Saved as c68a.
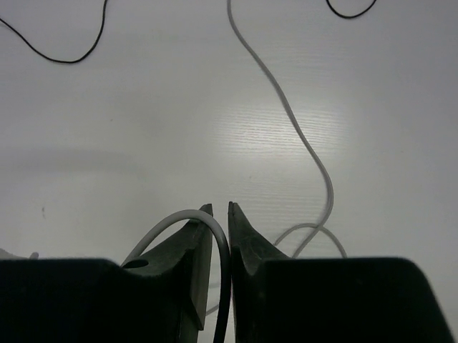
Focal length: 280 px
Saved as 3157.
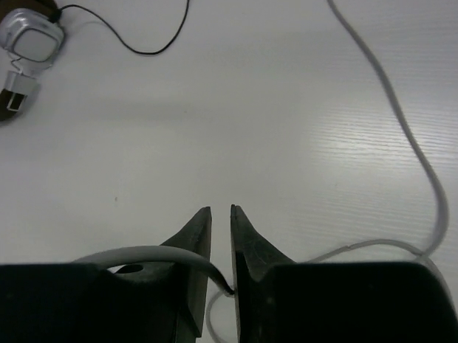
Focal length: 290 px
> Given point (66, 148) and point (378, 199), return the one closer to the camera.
point (378, 199)
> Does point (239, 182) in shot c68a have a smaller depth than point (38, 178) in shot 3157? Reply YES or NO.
YES
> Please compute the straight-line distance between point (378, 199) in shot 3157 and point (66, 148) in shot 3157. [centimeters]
37.7 cm
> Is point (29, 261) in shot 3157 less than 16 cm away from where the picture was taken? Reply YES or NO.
NO
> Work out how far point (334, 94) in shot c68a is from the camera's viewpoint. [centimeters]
34.6 cm
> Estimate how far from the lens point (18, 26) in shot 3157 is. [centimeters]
35.9 cm
